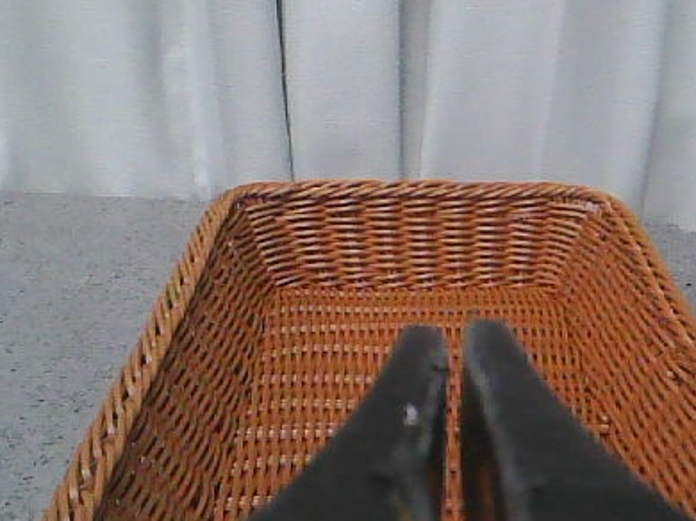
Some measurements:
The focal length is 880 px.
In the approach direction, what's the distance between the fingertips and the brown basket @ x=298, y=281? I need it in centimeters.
37.3 cm.
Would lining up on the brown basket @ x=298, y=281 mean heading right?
No.
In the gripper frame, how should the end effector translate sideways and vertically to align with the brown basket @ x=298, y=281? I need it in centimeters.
Left by 8.6 cm; down by 16.9 cm.
